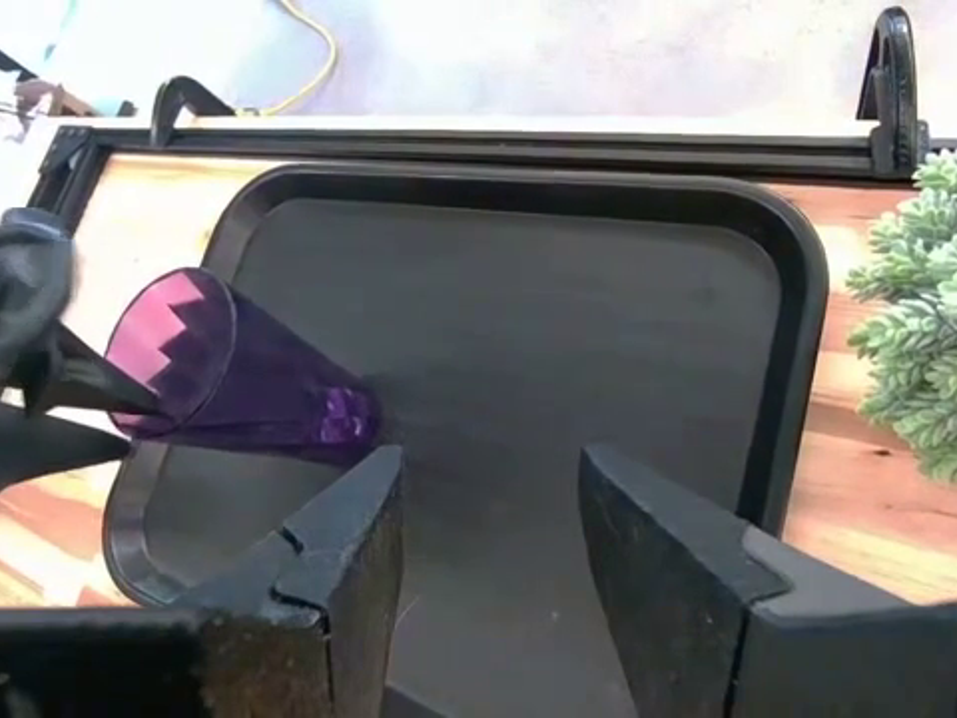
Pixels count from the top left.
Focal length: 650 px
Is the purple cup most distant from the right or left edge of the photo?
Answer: right
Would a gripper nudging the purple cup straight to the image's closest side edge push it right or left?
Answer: left
